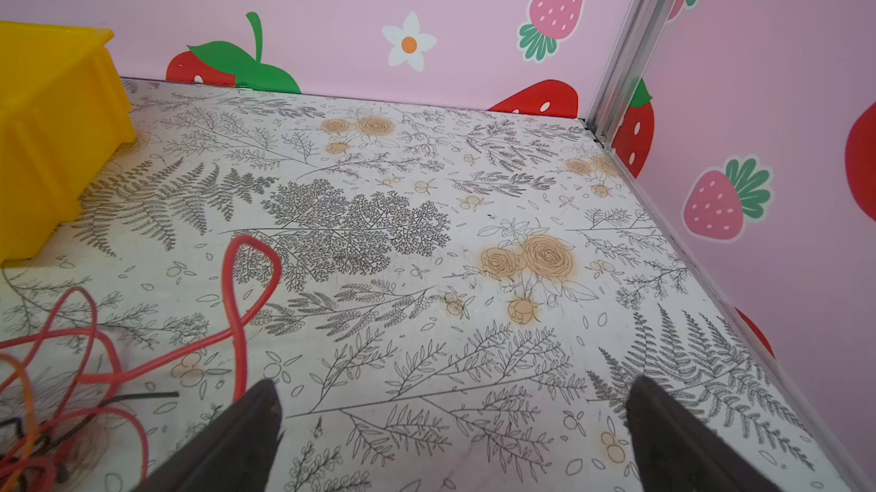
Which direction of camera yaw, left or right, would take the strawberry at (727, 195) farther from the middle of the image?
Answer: left
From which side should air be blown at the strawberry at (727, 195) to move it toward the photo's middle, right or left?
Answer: right
